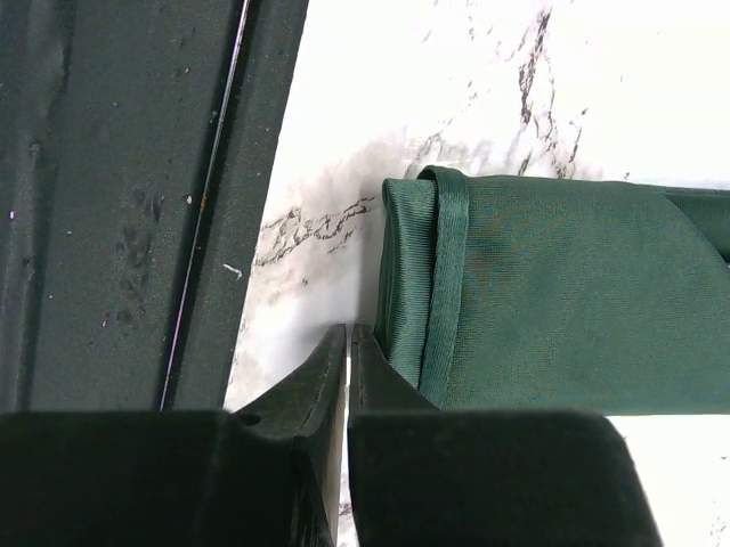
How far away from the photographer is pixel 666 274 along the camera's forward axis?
0.467 feet

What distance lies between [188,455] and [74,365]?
144 mm

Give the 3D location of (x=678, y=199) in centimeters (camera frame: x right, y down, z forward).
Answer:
(10.0, -2.5, 14.3)

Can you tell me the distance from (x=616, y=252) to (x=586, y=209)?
0.017m

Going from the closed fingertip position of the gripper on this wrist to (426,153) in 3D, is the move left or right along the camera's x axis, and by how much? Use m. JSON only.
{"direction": "right", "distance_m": 0.024}

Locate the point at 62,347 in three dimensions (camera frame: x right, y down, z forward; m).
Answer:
(-0.100, 0.023, 0.145)

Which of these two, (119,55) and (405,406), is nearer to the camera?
(405,406)

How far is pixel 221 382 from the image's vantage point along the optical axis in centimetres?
15.5

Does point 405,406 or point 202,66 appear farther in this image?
point 202,66

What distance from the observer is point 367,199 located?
0.461ft

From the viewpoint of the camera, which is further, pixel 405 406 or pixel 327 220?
pixel 327 220

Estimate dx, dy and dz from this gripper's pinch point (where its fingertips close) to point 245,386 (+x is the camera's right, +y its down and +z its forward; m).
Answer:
(-0.036, 0.019, 0.006)

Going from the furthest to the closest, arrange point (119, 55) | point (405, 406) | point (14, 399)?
point (14, 399), point (119, 55), point (405, 406)

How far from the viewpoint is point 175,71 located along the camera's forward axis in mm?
124

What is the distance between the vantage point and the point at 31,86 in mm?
121

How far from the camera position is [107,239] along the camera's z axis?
136 millimetres

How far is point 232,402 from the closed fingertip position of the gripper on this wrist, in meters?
0.049

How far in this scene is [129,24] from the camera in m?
0.119

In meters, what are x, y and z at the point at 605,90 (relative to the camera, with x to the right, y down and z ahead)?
(0.074, -0.058, 0.138)

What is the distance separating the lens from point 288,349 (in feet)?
0.502

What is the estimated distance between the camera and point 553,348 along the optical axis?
0.143 meters

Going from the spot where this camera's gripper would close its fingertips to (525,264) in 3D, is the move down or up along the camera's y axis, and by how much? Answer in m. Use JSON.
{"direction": "up", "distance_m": 0.023}

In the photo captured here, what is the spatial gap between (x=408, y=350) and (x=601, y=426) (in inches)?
3.73

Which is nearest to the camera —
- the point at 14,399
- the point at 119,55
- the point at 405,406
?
the point at 405,406

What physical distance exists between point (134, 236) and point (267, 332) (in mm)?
51

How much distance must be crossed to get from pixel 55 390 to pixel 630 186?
0.202 metres

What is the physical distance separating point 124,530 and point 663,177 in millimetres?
172
